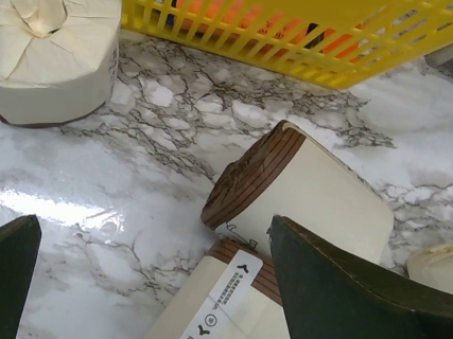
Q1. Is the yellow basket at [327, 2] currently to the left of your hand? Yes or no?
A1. no

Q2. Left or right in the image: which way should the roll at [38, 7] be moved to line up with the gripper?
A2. right

